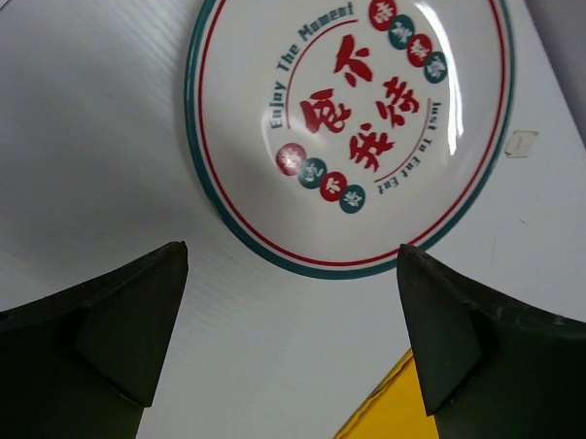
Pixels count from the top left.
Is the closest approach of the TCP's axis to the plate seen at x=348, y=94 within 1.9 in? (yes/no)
Yes
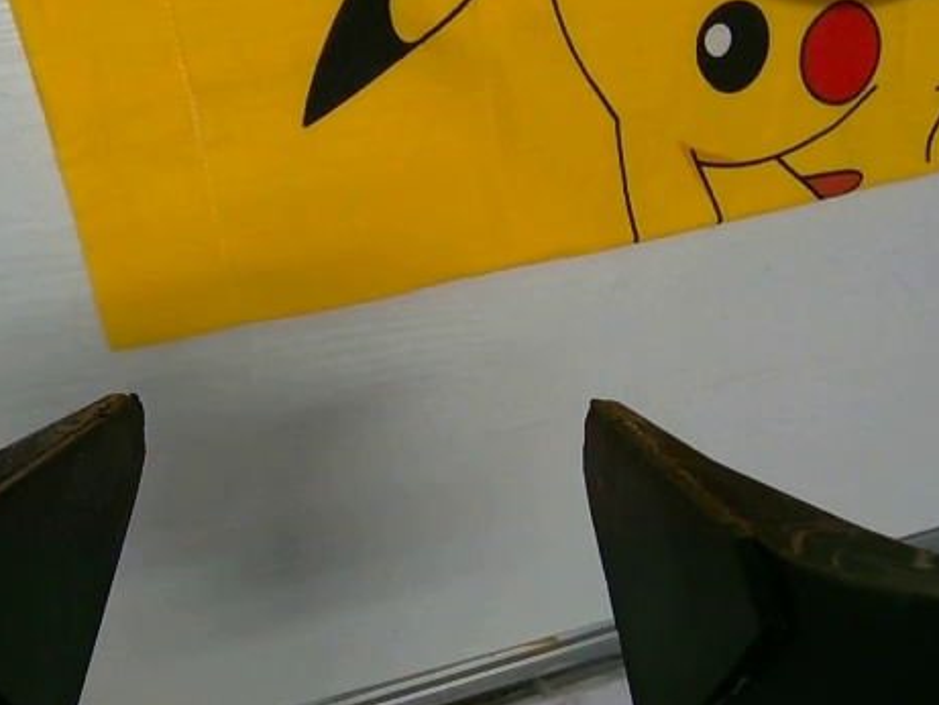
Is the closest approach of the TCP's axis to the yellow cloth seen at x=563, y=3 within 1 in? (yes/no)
No
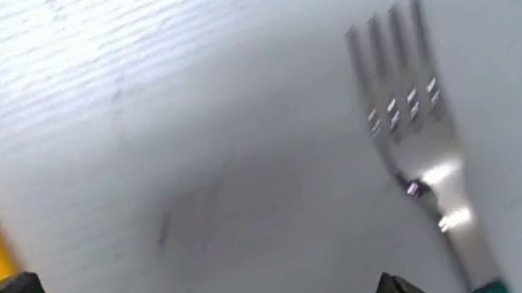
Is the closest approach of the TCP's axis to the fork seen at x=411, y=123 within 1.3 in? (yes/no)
No
